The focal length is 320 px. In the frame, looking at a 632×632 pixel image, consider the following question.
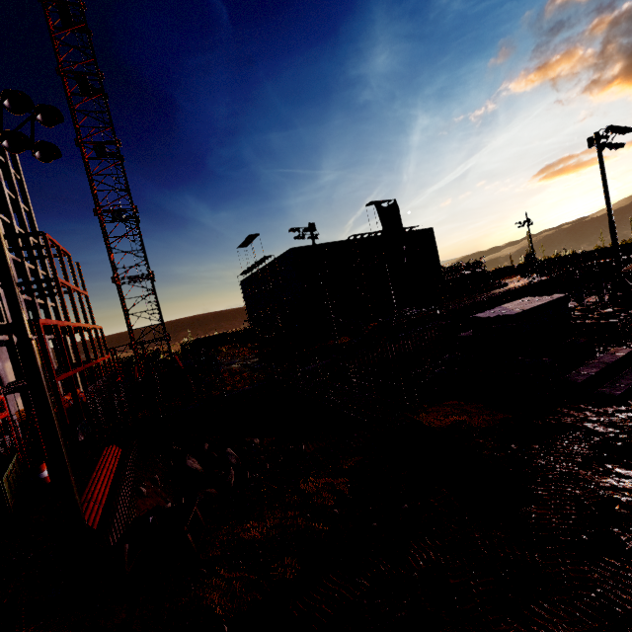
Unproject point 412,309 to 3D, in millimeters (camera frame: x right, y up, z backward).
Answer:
(10207, 680, -33500)

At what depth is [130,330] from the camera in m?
25.4

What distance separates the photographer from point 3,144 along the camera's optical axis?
728 centimetres

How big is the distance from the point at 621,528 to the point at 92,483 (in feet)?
47.2

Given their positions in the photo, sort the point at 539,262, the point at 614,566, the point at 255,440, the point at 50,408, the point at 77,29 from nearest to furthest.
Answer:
the point at 614,566 < the point at 50,408 < the point at 255,440 < the point at 77,29 < the point at 539,262

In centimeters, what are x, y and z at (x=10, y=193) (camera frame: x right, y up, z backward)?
(-3328, 1339, -3441)

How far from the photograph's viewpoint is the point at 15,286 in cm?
725

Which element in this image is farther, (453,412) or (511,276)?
(511,276)

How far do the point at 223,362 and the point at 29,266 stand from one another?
76.2 ft

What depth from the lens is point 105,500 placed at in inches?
409

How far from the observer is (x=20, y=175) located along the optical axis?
38.9 metres

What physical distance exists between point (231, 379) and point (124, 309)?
31.0ft

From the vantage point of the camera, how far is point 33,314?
32562 mm

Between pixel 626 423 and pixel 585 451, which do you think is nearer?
pixel 585 451

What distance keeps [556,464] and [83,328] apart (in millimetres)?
41193

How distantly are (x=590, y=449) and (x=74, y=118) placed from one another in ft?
109

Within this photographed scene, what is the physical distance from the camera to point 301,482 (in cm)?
945

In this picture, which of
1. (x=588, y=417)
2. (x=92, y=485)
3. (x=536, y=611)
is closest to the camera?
(x=536, y=611)

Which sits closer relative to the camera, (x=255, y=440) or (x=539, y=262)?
(x=255, y=440)

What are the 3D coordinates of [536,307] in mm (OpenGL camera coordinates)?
(8643, 329, -12375)

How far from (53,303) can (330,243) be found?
35.5 m

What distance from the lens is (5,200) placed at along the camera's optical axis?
32.0m

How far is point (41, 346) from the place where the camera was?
20.5m
